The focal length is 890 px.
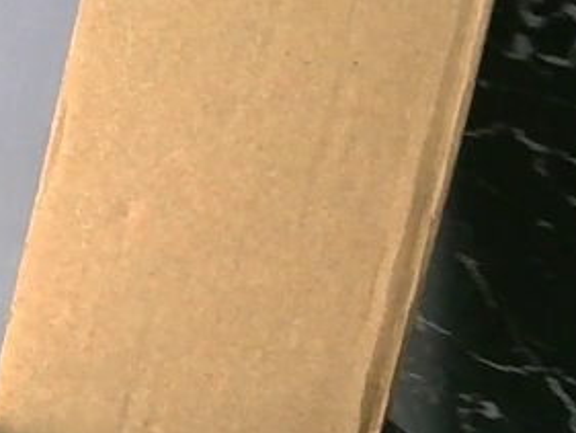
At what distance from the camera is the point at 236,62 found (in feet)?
0.428

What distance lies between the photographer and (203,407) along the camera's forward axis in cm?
12.3

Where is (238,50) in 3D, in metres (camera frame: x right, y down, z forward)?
(-0.007, -0.024, 0.131)

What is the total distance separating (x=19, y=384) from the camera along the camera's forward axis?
12.8cm

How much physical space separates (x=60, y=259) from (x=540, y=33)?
0.248 meters

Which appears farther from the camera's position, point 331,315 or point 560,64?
point 560,64

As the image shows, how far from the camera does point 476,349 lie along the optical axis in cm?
33.7

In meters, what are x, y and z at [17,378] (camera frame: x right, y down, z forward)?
(-0.041, 0.024, 0.128)

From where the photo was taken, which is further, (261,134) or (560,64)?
(560,64)

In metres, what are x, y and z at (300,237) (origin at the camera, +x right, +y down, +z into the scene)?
(0.001, 0.003, 0.125)

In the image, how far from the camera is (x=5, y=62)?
614mm

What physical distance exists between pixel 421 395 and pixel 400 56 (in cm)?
25.0

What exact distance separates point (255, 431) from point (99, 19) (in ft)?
0.215

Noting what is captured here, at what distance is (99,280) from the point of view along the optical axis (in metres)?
0.129

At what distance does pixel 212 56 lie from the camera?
131mm

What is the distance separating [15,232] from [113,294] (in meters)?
0.573

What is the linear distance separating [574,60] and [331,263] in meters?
0.224

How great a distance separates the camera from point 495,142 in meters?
0.344

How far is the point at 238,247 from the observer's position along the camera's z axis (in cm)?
12.6
